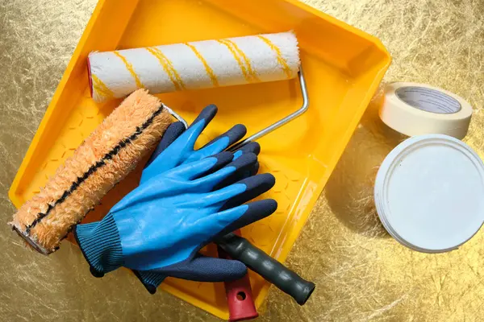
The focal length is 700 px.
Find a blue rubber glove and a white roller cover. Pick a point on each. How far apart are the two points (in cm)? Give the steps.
Blue rubber glove: pixel (179, 221), depth ≈ 77.1 cm
White roller cover: pixel (194, 64), depth ≈ 83.8 cm
Gap in the image plane ≈ 18.4 cm
Depth gap = 83.8 - 77.1 = 6.7 cm
Straight-line distance = √(gap in the image plane² + depth gap²) = √(18.4² + 6.7²) = 19.6 cm
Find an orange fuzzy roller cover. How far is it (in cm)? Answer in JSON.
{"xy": [93, 171], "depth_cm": 78.4}
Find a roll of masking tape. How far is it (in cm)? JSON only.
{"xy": [424, 110], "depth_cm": 85.5}
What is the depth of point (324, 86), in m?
0.904
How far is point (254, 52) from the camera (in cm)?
84.3
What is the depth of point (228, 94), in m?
0.901
